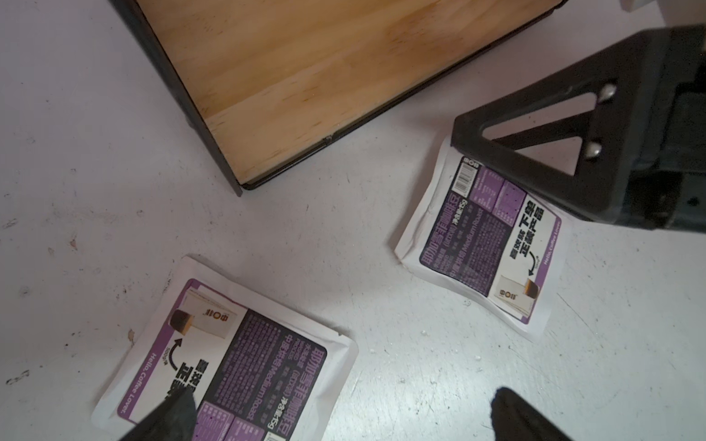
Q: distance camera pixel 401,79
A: Estimated at 8.5 in.
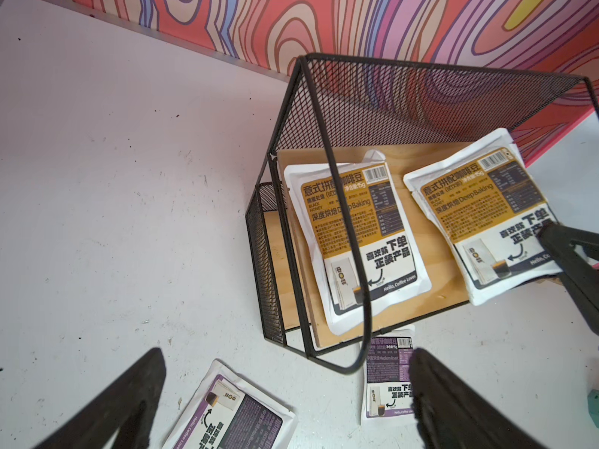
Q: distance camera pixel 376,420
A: Estimated at 13.7 in.
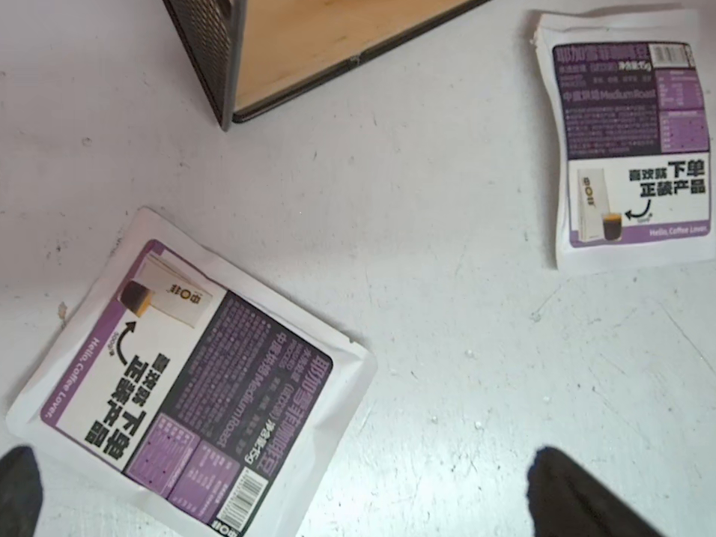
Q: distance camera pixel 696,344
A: Estimated at 11.5 in.
